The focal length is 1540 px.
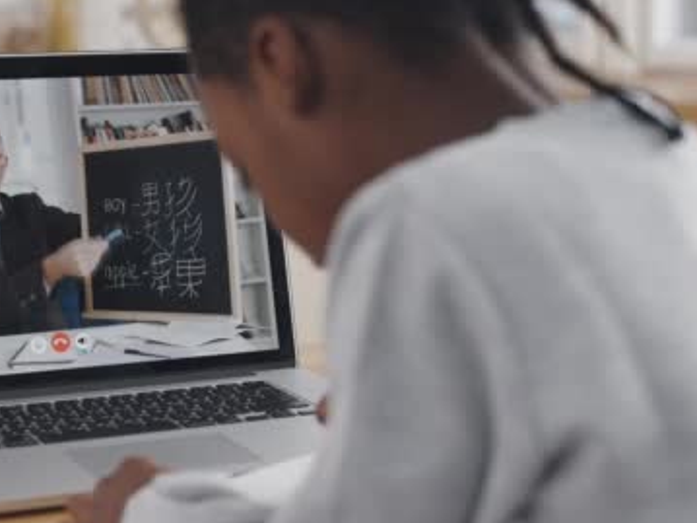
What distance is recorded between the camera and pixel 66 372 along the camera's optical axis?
1.22 m

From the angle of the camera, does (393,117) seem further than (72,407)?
No

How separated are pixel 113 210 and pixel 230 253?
0.11m

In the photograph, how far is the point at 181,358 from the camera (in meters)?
1.25

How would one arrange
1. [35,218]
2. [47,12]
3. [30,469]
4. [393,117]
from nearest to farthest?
1. [393,117]
2. [30,469]
3. [35,218]
4. [47,12]

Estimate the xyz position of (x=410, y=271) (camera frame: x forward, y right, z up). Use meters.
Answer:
(0.56, 0.02, 0.00)

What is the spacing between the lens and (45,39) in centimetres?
399

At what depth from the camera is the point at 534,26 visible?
70 cm

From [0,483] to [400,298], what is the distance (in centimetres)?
50

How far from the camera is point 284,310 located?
1.30 meters

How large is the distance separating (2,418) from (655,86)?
268cm

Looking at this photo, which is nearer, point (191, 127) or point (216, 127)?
point (216, 127)

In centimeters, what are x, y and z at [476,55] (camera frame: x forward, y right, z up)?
(66, 5, 9)

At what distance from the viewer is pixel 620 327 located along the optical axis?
1.87 feet

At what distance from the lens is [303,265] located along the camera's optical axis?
1796mm

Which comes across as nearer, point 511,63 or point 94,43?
point 511,63

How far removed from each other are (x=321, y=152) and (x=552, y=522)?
20cm

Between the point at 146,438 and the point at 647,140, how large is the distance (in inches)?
21.5

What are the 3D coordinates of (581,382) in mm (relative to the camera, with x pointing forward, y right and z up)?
(556, 83, -43)

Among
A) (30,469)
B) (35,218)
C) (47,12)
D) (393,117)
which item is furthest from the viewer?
(47,12)

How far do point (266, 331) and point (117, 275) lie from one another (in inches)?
5.6

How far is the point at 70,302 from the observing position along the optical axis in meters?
1.22

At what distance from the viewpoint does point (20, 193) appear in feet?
3.93
